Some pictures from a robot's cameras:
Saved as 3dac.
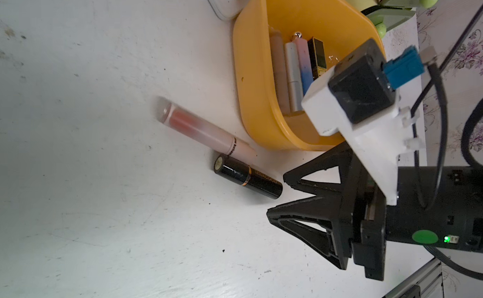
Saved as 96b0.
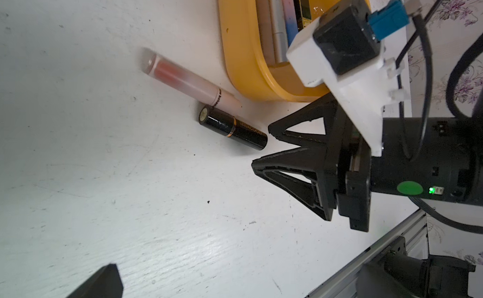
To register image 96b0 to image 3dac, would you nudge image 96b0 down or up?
down
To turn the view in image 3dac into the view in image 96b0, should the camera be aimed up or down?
down
